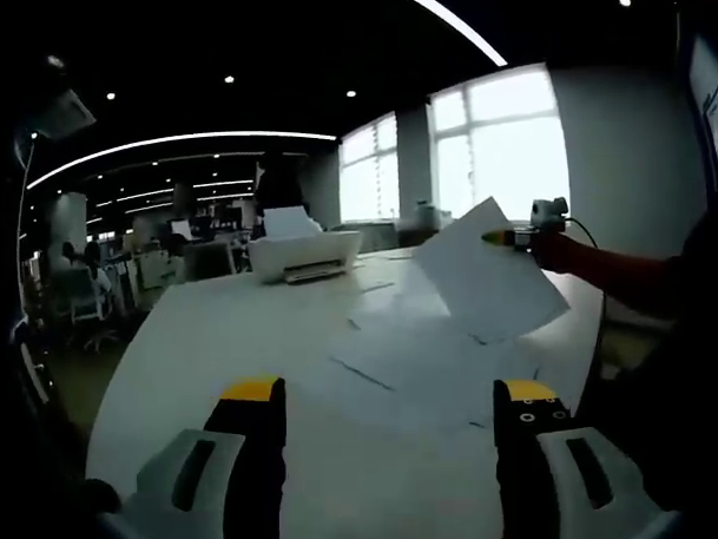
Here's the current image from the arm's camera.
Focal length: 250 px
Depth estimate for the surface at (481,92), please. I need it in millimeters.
2071 millimeters
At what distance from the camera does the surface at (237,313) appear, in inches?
21.5 inches
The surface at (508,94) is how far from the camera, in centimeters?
182.0 centimeters
